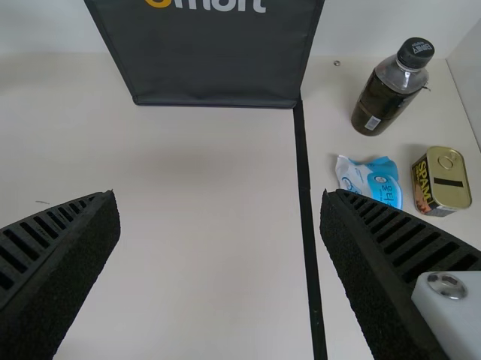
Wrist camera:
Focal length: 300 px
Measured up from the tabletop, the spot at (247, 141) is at 0 cm.
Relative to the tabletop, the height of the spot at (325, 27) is 6 cm.
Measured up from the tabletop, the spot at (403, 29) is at 7 cm.
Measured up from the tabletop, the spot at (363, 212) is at 34 cm.
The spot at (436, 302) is 37 cm above the tabletop.
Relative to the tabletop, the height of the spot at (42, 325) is 36 cm.
